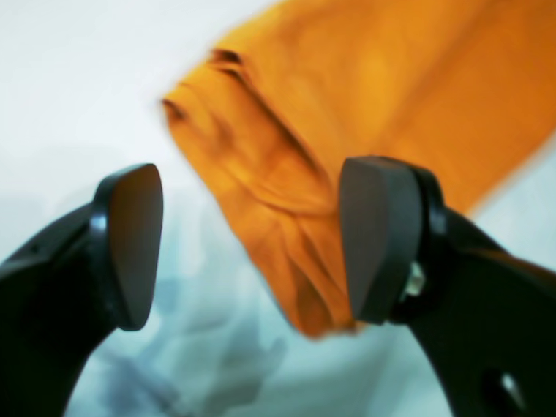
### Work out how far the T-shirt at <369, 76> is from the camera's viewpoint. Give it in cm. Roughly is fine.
It's 20 centimeters away.

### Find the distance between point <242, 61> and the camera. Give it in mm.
Roughly 165 millimeters.

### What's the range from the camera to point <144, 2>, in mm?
The camera is 153 millimeters from point <144, 2>.

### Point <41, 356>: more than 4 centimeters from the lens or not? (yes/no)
yes

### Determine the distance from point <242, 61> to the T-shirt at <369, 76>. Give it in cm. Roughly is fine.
~7 centimeters

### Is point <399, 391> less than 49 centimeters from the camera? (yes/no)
yes

